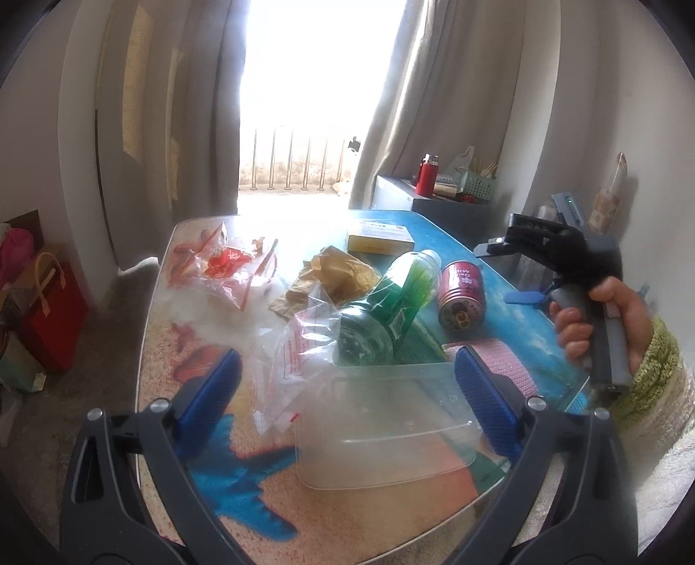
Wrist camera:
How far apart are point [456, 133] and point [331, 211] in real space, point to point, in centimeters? 107.9 cm.
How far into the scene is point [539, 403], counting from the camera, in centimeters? 6.4 cm.
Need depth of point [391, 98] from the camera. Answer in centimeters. 108.5 cm.
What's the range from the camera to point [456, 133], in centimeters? 121.6 cm.
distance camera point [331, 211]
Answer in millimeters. 598 mm.
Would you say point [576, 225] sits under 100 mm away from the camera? No.
